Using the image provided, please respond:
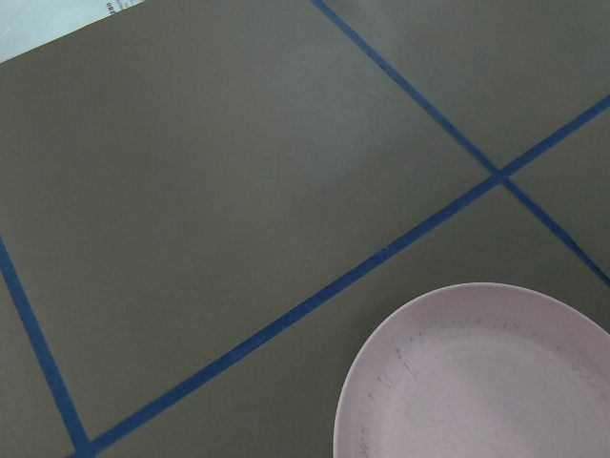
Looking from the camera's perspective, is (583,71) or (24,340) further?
(583,71)

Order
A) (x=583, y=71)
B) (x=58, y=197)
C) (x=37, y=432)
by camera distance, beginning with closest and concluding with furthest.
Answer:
(x=37, y=432) → (x=58, y=197) → (x=583, y=71)

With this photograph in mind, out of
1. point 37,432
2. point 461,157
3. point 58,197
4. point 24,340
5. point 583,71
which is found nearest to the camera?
point 37,432

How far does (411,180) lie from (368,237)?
70 millimetres

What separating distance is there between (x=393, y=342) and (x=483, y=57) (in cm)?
32.4

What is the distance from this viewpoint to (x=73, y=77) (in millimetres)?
443

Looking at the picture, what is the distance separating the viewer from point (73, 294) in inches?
13.79

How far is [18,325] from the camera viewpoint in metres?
0.339

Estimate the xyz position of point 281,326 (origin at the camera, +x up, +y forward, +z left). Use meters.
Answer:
(-0.074, 0.344, 0.018)

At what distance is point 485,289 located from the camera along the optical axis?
1.134 feet

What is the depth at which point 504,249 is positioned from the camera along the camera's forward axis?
0.376m

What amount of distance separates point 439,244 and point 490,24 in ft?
0.916

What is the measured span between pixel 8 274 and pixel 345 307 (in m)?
0.273

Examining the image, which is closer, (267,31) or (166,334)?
(166,334)

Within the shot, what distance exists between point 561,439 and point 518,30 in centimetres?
41.0

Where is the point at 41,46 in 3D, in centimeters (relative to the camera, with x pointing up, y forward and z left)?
(19.3, 46.0, 27.5)

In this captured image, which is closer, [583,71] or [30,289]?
[30,289]

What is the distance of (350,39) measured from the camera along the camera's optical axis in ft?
1.553

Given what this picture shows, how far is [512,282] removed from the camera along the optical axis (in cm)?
36.5

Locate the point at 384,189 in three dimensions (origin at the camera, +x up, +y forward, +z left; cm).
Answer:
(3.8, 39.8, -7.1)

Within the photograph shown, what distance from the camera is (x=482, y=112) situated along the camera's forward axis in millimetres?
437

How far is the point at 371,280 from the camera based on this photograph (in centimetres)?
36.2

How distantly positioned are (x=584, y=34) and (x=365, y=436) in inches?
18.95
